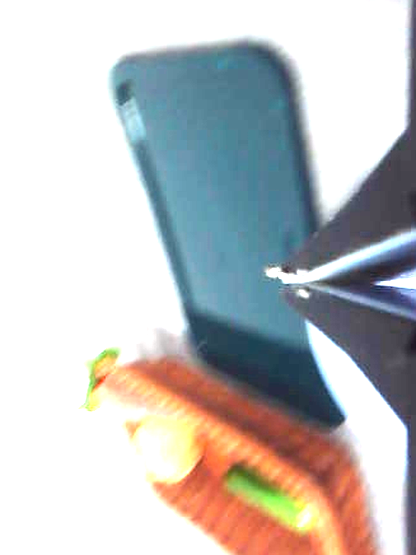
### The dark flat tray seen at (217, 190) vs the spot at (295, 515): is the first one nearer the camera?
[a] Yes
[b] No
a

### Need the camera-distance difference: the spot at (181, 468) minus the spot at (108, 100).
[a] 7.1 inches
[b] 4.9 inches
b

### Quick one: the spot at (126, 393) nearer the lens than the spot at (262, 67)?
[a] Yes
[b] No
b

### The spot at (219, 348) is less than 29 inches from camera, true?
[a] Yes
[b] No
a

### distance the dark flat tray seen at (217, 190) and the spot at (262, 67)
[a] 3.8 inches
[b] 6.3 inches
a

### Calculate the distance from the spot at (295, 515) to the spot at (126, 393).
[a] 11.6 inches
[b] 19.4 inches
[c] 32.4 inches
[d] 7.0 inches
d

